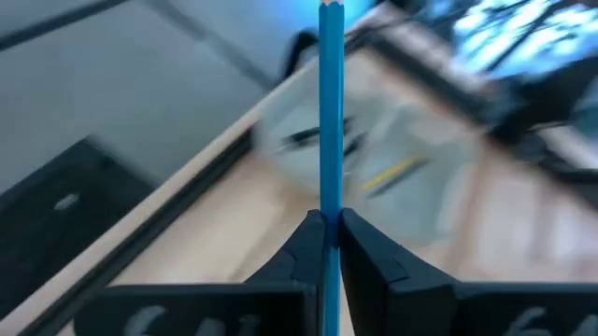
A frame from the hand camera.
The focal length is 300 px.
<question>How far does the blue pencil @ column 331, row 112 lie from the point of view of this shot? Give it in cm.</question>
<answer>It's 9.0 centimetres away.</answer>
<question>is the surface at column 331, row 156 further away than 20 centimetres from cam</question>
<answer>No</answer>
<question>What's the front-to-back distance from the surface at column 200, row 221 to the surface at column 406, row 110, relative to the camera? Give it in cm.</question>
<answer>It's 10.4 centimetres deeper.</answer>
<question>What's the difference between how far the surface at column 84, row 105 is and how far the surface at column 430, row 96 is from the camera? Give it in cm.</question>
<answer>The surface at column 84, row 105 sits 70.7 centimetres further back.</answer>
<question>If I'm looking through this camera, how far away is the surface at column 186, row 171? Give it in cm.</question>
<answer>It's 38.1 centimetres away.</answer>
<question>Tell me if the surface at column 225, row 88 is beyond 120 centimetres from the camera.</question>
<answer>Yes</answer>
